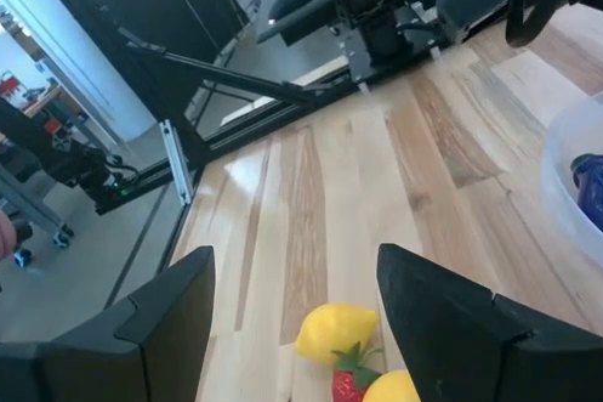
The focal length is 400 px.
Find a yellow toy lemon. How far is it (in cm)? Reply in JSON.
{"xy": [340, 323], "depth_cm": 27.8}
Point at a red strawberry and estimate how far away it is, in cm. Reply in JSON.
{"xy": [353, 377], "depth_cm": 25.2}
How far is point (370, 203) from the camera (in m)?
0.409
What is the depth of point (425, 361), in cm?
8.2
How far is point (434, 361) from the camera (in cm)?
7.8
